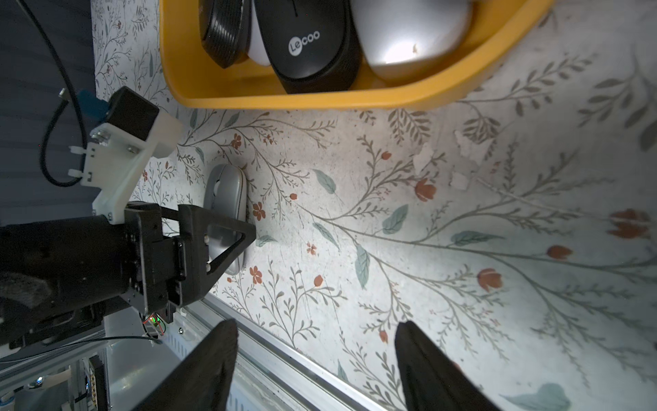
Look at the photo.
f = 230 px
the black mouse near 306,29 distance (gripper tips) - 153 millimetres
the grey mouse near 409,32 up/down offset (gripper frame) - up 108 millimetres
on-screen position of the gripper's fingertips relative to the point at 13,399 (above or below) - above
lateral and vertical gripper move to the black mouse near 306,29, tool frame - left 9 millimetres and up 112 millimetres
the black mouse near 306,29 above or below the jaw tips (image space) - above
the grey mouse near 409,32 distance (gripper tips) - 143 millimetres
